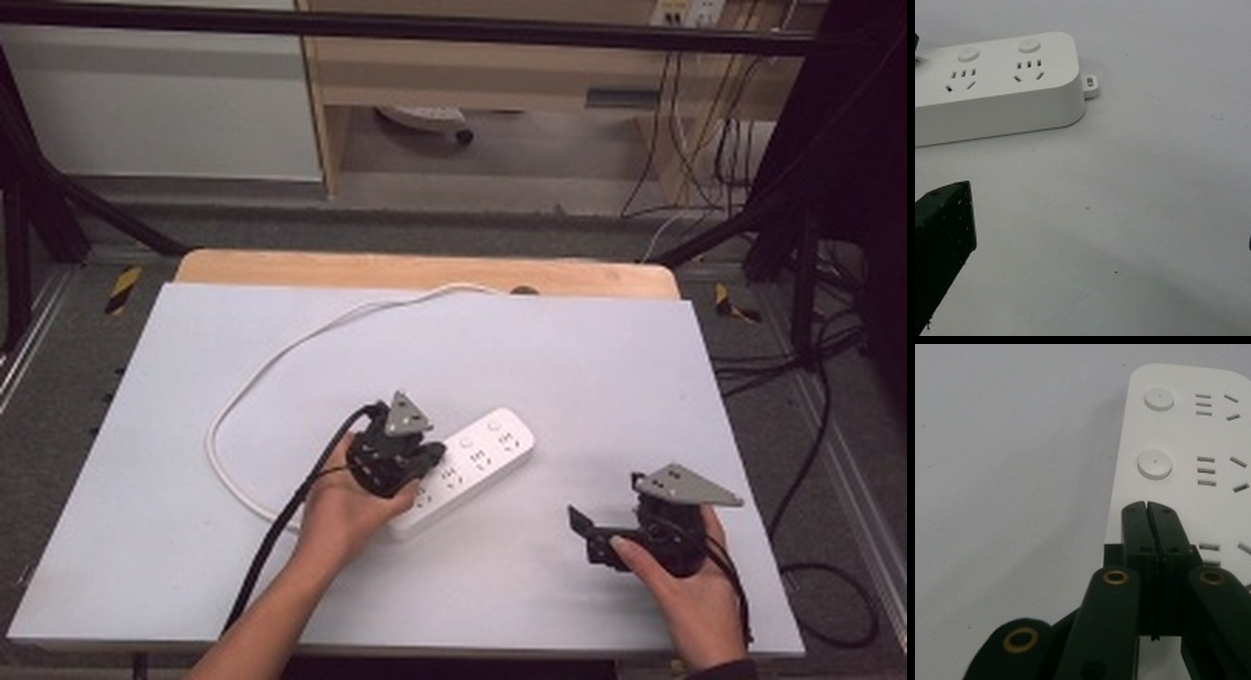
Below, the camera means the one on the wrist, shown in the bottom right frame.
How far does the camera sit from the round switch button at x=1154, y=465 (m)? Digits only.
0.13

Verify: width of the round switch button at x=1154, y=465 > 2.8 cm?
no

